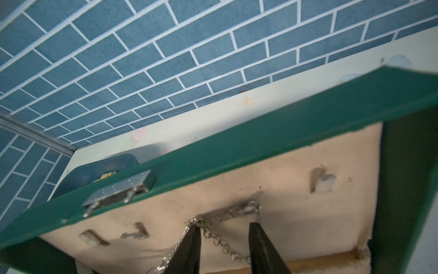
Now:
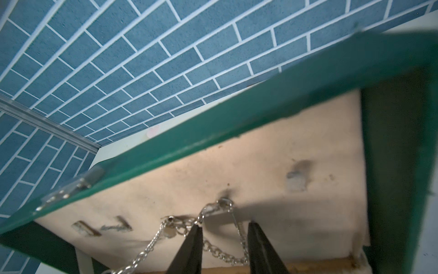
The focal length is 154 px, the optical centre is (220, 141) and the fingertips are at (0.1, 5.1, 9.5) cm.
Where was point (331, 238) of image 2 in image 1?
[339, 234]
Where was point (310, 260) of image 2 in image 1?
[317, 255]
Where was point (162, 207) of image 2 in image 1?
[188, 211]
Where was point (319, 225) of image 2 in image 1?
[330, 223]
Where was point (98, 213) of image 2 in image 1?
[114, 221]
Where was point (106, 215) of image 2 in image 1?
[123, 222]
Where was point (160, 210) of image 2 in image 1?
[186, 214]
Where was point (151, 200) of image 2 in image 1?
[180, 204]
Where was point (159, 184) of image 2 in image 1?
[193, 189]
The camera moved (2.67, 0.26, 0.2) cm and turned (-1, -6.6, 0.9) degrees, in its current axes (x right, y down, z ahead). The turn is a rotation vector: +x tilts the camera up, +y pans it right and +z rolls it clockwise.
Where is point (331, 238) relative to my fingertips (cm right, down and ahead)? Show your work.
In image 1: (339, 234)
Lens distortion: small
With the camera's turn undone = (339, 234) rotated by (1, 6.6, -0.9) degrees = (370, 238)
Disparity in x = 370 - 331 = 39 px
Pixels from centre = 370 - 220 = 150 px
Depth = (focal length * move right - pixels from centre * move ahead) / disparity = (154 * 2.67 - 150 * 0.2) / 39 = (411.18 - 30) / 39 = 381.18 / 39 = 9.8 cm
Right of the camera ~ 7.0 cm
Down from the camera ~ 5.7 cm
From the fingertips = (right, down, depth) - fingertips = (7.0, 5.7, 9.8) - (0.1, 5.1, 9.5) = (6.9, 0.6, 0.3) cm
Would closing now pinch that exact spot? no
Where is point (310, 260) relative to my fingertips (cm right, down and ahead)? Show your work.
In image 1: (317, 255)
Lens distortion: small
With the camera's turn undone = (317, 255) rotated by (1, 6.6, -0.9) degrees = (344, 259)
Disparity in x = 344 - 310 = 34 px
Pixels from centre = 344 - 220 = 124 px
Depth = (focal length * move right - pixels from centre * move ahead) / disparity = (154 * 2.67 - 124 * 0.2) / 34 = (411.18 - 24.8) / 34 = 386.38 / 34 = 11.4 cm
Right of the camera ~ 6.6 cm
Down from the camera ~ 8.2 cm
From the fingertips = (right, down, depth) - fingertips = (6.6, 8.2, 11.4) - (0.1, 5.1, 9.5) = (6.5, 3.1, 1.9) cm
Would closing now pinch that exact spot? no
